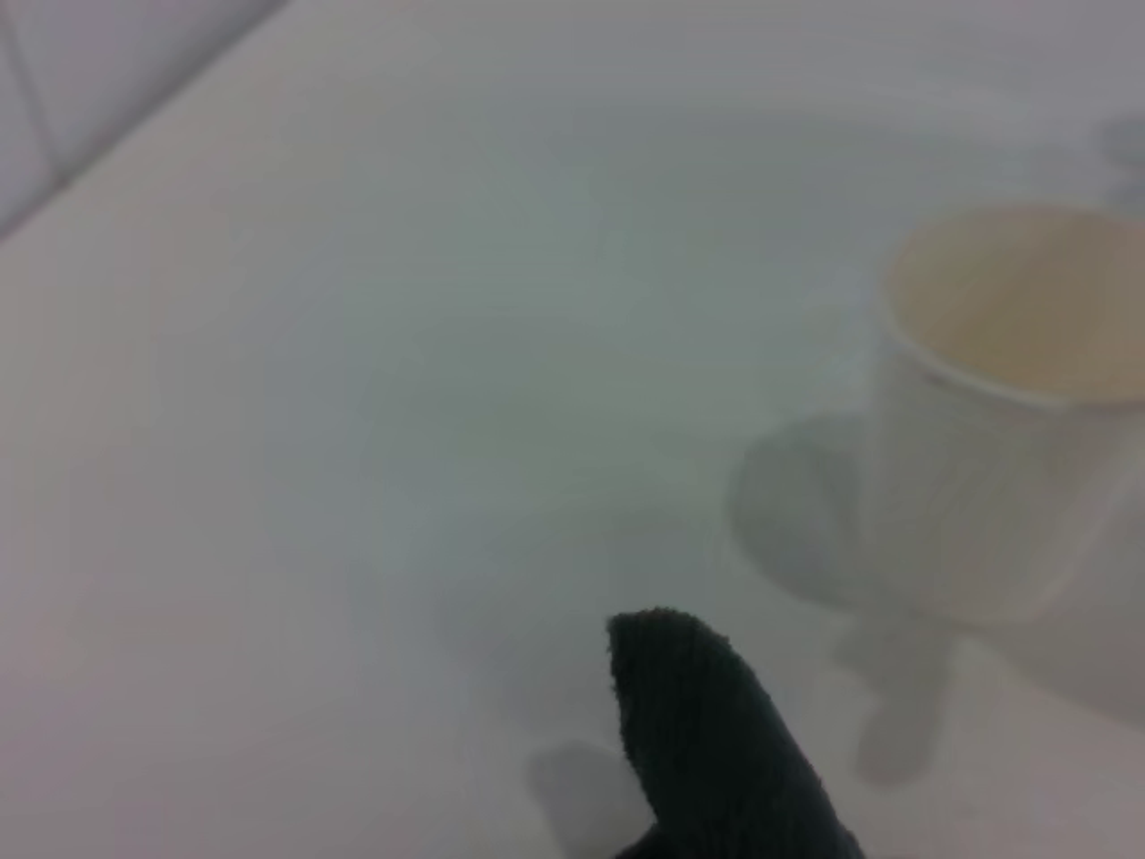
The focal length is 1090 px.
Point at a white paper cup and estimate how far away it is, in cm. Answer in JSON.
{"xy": [1008, 433], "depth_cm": 21.2}
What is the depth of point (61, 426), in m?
0.324
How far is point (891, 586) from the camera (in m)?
0.275
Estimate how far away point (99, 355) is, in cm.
34.7
